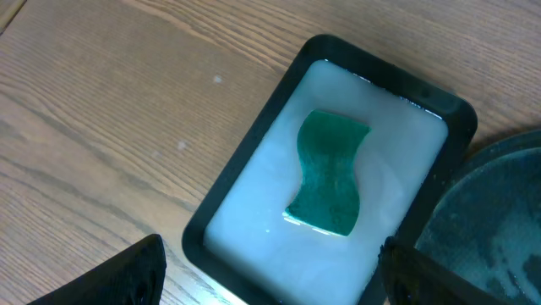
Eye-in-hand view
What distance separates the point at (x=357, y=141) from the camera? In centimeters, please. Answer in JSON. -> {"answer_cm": 27.4}
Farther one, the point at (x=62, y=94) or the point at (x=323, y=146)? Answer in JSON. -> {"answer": "point at (x=62, y=94)"}
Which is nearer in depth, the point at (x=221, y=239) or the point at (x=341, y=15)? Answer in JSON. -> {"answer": "point at (x=221, y=239)"}
